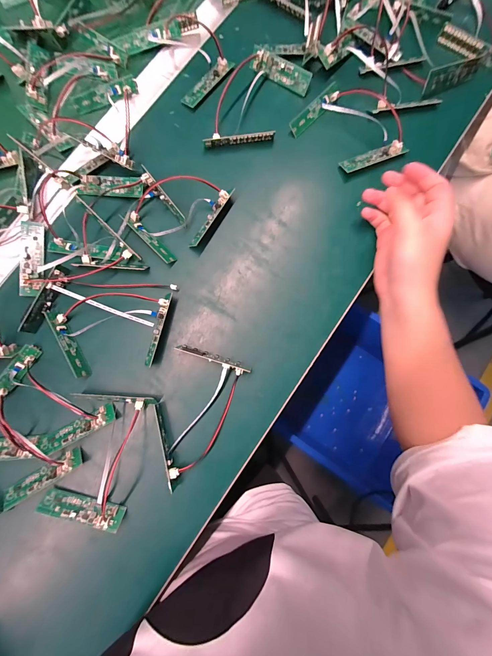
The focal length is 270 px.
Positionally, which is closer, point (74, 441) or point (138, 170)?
point (74, 441)

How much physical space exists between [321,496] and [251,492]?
0.624 meters

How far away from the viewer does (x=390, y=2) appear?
13.94 inches

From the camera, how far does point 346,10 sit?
365 mm

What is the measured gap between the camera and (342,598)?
0.603ft

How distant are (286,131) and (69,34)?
0.341 metres

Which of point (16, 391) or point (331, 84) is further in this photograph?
point (331, 84)

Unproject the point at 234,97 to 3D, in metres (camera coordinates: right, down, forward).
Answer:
(-0.015, -0.307, 0.355)

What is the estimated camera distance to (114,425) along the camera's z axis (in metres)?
0.286

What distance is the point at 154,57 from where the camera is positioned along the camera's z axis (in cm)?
36.9

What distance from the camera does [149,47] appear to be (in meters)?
0.366

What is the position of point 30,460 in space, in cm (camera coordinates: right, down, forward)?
(-22.7, 14.0, 28.2)

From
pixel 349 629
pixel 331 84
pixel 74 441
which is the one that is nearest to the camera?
pixel 349 629

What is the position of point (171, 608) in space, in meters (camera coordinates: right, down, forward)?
(-0.068, 0.255, 0.243)

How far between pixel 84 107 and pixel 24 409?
1.248 ft

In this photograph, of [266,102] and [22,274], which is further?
[266,102]

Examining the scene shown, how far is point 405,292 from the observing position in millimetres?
254

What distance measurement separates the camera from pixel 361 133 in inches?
13.28

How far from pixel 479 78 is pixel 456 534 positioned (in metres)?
0.521

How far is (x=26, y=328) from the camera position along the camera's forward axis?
0.961ft

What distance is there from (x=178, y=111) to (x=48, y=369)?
35.4cm

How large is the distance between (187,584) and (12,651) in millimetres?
181

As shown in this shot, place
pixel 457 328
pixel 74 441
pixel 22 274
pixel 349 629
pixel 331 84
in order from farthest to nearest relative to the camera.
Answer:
pixel 457 328 → pixel 331 84 → pixel 22 274 → pixel 74 441 → pixel 349 629
